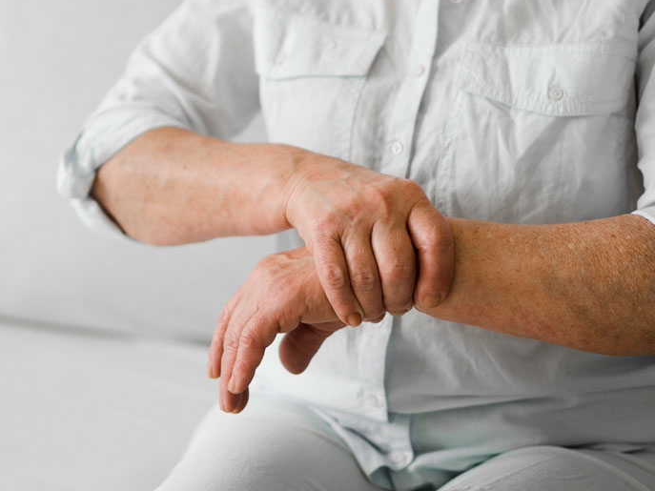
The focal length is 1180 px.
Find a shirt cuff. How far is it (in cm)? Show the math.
Pixel: (98, 153)
Edges: (72, 208), (134, 106)
Apparent span = √((134 − 72)² + (208 − 106)²) = 119 px
Physical span ≈ 9.3 cm
Distance from the camera = focal length × physical span / apparent span = 1180 × 9.3 / 119 = 92.2 cm
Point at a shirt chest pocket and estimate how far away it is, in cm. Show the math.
Pixel: (541, 134)
Edges: (443, 180), (632, 92)
Apparent span = √((632 − 443)² + (180 − 92)²) = 208 px
Physical span ≈ 14.5 cm
Distance from the camera = focal length × physical span / apparent span = 1180 × 14.5 / 208 = 82.3 cm
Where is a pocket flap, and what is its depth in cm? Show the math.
Pixel: (551, 78)
Edges: (461, 72), (631, 82)
Apparent span = √((631 − 461)² + (82 − 72)²) = 170 px
Physical span ≈ 11.9 cm
Distance from the camera = focal length × physical span / apparent span = 1180 × 11.9 / 170 = 82.6 cm
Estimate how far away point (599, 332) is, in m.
0.750
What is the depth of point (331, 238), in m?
0.746
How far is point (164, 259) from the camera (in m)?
1.158
